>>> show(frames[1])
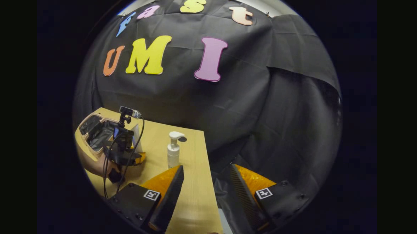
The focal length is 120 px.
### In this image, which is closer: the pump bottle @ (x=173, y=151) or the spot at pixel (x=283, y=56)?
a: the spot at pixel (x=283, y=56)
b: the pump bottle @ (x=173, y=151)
b

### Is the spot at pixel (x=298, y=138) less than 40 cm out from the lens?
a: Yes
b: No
b

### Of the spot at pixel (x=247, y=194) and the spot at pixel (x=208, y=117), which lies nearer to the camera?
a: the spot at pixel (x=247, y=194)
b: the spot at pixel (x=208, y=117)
a

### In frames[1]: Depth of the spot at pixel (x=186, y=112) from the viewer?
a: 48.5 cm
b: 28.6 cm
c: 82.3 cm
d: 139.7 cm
c

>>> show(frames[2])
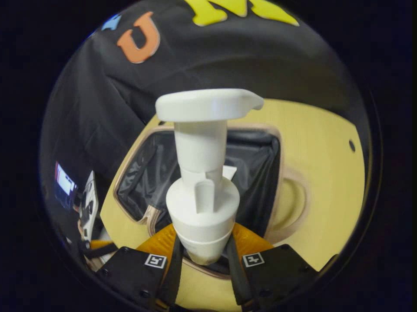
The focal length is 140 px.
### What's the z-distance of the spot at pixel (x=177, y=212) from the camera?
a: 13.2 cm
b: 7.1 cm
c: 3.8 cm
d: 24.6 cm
b

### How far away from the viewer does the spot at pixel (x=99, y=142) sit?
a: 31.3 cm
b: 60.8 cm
b

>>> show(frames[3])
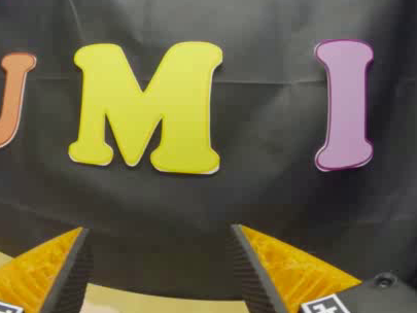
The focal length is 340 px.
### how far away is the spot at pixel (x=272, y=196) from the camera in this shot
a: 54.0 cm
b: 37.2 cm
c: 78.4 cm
c

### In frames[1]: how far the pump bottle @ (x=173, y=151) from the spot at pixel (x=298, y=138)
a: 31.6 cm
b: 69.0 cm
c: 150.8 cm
b

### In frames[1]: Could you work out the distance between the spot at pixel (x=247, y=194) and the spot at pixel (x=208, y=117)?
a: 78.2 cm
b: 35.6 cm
a

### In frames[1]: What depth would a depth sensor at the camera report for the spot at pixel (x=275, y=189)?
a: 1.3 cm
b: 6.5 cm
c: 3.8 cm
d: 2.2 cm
b

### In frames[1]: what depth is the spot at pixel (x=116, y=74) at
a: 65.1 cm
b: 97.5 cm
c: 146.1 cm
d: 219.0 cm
a

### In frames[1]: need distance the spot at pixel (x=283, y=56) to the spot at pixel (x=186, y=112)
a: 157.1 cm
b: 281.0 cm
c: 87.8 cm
c

